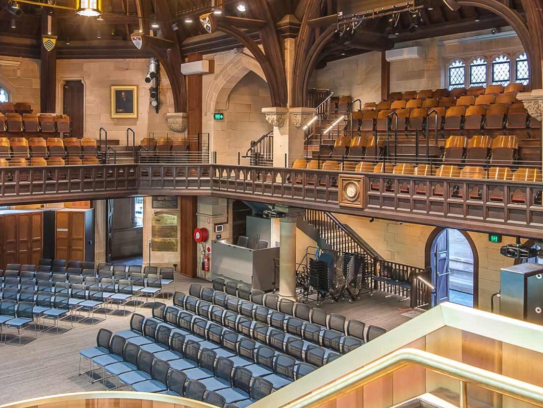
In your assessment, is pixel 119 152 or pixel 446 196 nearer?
pixel 446 196

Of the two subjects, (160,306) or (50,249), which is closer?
(160,306)

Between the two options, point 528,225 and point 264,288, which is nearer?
point 528,225

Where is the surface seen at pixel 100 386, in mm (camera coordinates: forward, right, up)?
(9301, -2795, -2958)

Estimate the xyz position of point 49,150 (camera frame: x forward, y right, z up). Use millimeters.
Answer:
(15831, -6221, 1483)

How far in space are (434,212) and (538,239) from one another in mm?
1938

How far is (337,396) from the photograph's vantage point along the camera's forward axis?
5.41 feet

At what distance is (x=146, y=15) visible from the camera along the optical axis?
16880 mm

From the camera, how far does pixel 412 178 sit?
11.2m

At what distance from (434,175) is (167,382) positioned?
20.5ft

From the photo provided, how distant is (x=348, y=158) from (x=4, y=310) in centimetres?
882

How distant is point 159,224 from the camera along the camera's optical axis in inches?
717

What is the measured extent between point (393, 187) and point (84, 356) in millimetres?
6546

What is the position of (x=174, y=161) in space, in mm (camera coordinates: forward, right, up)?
(17875, -3063, 1325)

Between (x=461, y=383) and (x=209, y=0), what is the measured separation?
1625 centimetres

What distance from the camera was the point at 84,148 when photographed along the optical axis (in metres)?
16.8

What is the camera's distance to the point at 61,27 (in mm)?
19017

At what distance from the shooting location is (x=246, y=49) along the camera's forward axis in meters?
16.5

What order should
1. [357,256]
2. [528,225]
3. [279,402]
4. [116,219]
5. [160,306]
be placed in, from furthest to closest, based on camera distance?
[116,219] > [357,256] > [160,306] > [528,225] > [279,402]

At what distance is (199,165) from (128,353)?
7.98m

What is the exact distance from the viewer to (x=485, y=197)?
9.94 m

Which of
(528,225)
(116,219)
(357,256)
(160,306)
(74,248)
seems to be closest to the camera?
(528,225)

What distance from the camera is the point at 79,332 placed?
1206 centimetres
